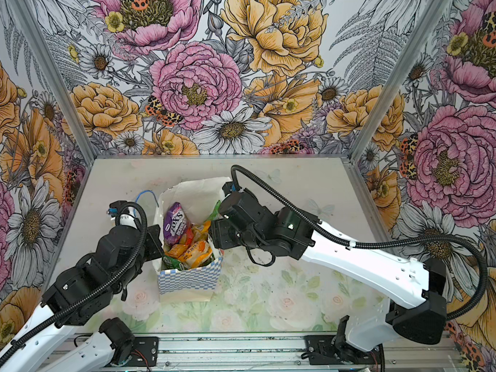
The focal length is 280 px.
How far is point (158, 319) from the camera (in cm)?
80.9
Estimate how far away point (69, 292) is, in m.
0.445
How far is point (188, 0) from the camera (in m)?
0.807
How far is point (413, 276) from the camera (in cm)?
42.2
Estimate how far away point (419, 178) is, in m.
0.903
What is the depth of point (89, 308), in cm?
43.7
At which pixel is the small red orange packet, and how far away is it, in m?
(189, 236), 0.829 m
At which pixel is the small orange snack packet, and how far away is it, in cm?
(177, 251), 79.9 cm
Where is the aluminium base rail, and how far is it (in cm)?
(268, 362), 74.8 cm
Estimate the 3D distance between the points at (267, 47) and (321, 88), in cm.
27.2
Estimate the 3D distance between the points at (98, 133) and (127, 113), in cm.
17.7
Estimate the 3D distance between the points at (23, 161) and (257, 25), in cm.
82.2
